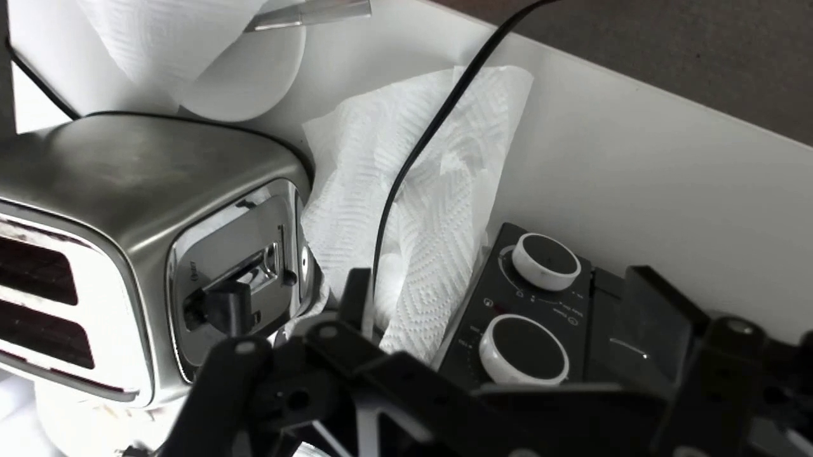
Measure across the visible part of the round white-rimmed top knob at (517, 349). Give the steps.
Real span ≈ 4.4 cm
Endpoints: (478, 348), (565, 351)
Span in the image = √((565 − 478)² + (351 − 348)²) = 87 px
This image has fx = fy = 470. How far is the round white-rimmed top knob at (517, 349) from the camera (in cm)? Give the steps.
Distance = focal length × real span ÷ span in the image = 470 × 4.4 ÷ 87 = 23.8 cm
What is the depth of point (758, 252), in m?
0.32
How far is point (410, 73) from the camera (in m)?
0.35
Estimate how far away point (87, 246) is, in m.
0.26
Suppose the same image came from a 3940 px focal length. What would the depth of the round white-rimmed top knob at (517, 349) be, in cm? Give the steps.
Distance = focal length × real span ÷ span in the image = 3940 × 4.4 ÷ 87 = 199.3 cm
